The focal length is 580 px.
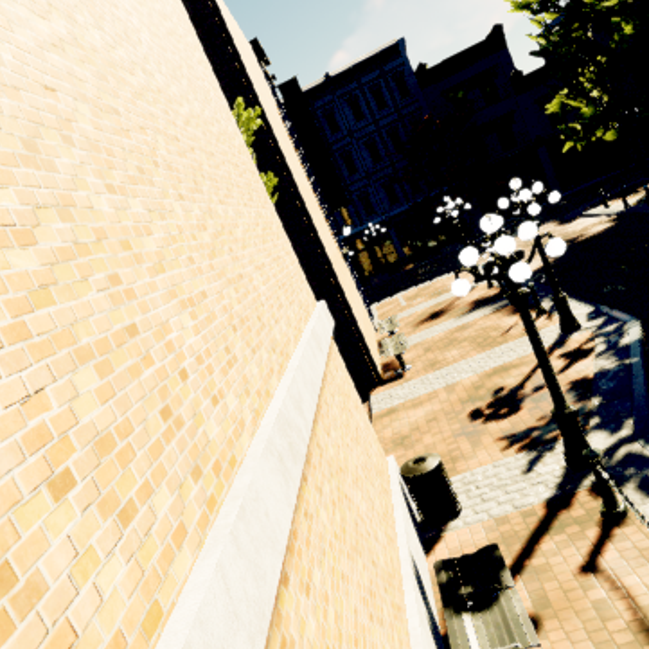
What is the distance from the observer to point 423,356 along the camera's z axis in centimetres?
1694

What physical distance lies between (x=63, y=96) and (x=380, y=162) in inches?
1541

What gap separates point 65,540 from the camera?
142 centimetres

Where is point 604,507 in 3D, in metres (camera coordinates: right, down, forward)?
(3.24, 2.16, 6.98)

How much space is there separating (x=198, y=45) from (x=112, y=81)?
189 inches

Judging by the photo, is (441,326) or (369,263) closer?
(441,326)

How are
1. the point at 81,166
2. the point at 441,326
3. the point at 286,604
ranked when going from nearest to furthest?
the point at 81,166 → the point at 286,604 → the point at 441,326

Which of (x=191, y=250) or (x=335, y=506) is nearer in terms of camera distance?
(x=191, y=250)

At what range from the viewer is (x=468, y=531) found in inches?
308

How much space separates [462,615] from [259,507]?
3.86 metres

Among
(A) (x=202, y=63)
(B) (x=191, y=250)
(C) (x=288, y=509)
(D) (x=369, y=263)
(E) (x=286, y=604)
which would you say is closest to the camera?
(E) (x=286, y=604)

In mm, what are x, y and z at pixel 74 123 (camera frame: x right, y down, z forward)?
(-1171, -933, 2623)

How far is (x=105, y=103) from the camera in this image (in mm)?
3151

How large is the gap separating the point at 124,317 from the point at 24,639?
134cm

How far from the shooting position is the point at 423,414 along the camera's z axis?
41.3 feet

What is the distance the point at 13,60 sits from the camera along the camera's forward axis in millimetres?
2288

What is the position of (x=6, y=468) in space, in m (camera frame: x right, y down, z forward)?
(-0.78, 0.35, 1.33)

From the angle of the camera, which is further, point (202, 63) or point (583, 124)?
point (583, 124)

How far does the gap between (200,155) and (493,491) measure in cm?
630

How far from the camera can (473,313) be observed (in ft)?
63.3

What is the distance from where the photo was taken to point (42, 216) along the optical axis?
199cm

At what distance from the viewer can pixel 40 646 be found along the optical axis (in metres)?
1.21

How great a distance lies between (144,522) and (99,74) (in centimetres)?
263
